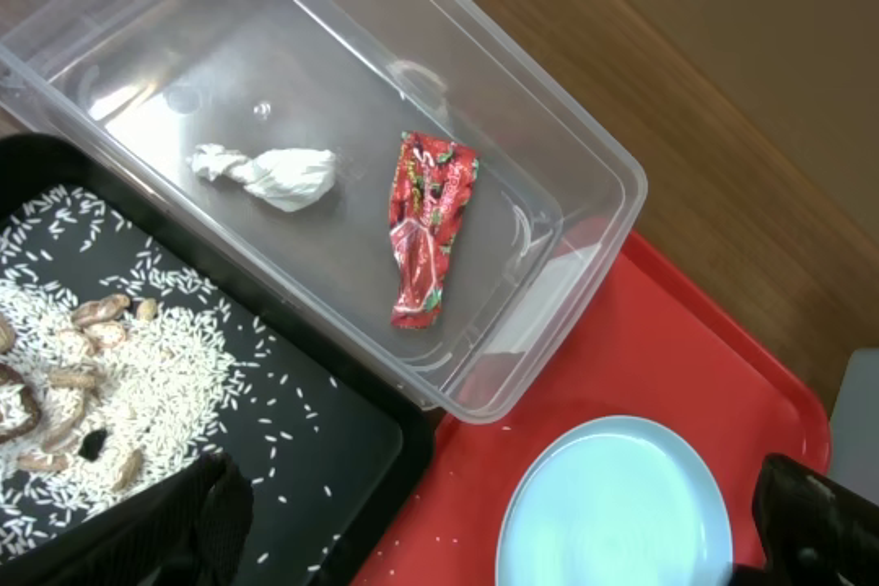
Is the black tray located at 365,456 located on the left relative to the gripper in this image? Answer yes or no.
Yes.
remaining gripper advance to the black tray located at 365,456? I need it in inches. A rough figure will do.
7
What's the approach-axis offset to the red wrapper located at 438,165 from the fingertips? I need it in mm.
294
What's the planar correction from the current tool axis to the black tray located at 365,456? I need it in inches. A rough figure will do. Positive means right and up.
-3, -6
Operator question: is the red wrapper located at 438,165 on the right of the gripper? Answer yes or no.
No.
